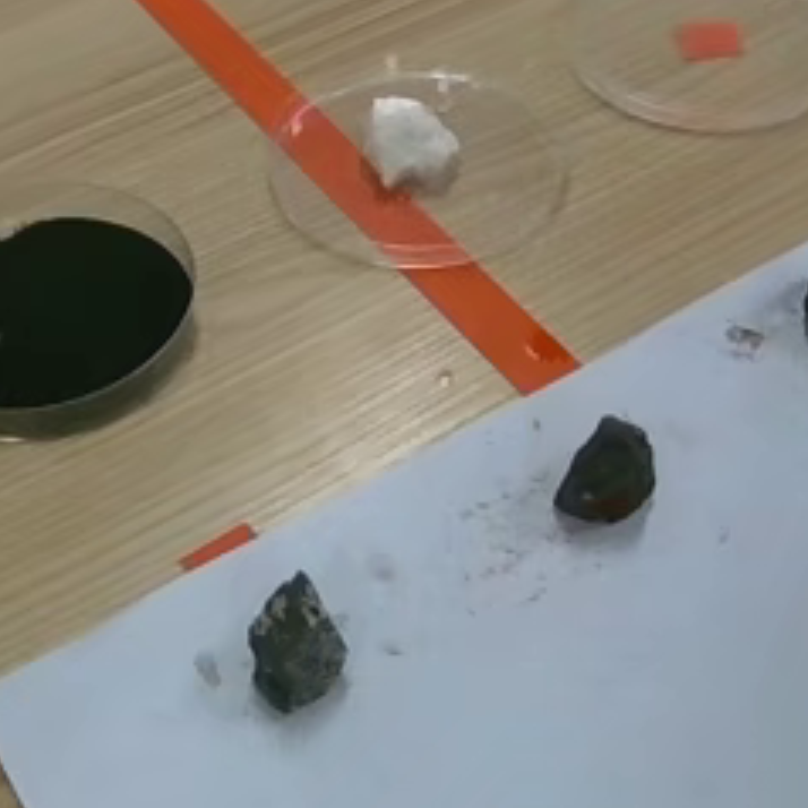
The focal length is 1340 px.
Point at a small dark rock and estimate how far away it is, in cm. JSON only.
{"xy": [609, 487], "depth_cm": 32.2}
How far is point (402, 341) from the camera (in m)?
0.372
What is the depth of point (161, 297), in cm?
38.2
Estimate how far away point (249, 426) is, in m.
0.355
